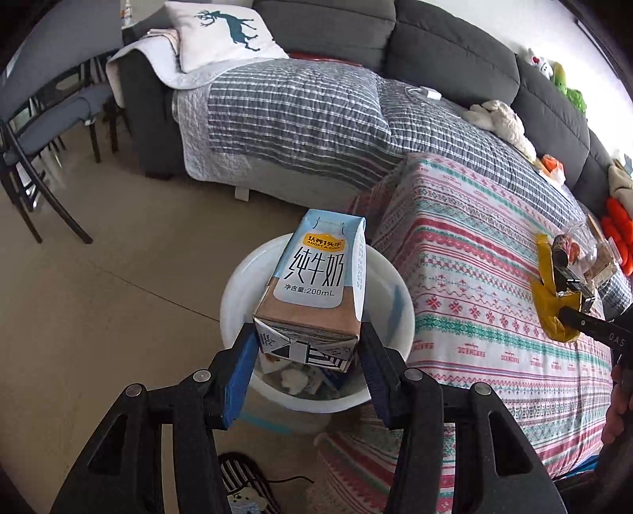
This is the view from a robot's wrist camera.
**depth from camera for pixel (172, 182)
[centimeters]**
Looks like 69.1 cm.

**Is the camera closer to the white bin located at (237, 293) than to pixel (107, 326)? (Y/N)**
Y.

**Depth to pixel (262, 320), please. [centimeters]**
Estimated at 10.1 cm.

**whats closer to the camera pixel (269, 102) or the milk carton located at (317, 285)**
It's the milk carton located at (317, 285).

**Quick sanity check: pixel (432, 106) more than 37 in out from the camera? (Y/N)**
N.

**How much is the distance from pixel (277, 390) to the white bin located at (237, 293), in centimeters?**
Straight line: 10.1 cm.

